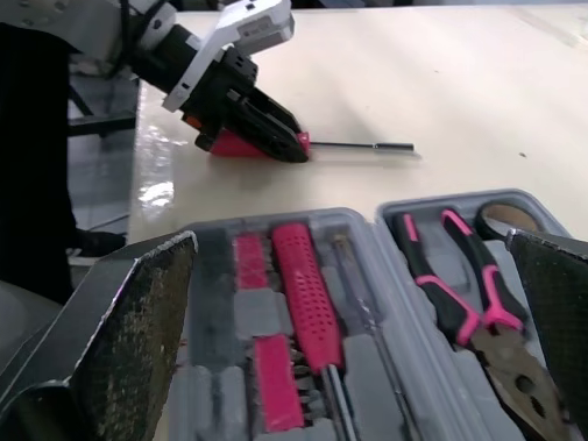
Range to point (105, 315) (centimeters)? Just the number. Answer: 6.3
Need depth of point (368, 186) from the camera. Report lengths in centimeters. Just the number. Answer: 34.1
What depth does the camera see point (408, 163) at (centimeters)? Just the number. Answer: 36.8
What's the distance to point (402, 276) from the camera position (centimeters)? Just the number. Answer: 25.2
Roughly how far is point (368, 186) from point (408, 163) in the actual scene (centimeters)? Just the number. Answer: 5.0
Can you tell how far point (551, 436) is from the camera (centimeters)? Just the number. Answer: 18.8
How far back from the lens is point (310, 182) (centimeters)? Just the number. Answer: 34.4
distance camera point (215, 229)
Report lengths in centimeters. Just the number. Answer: 28.5
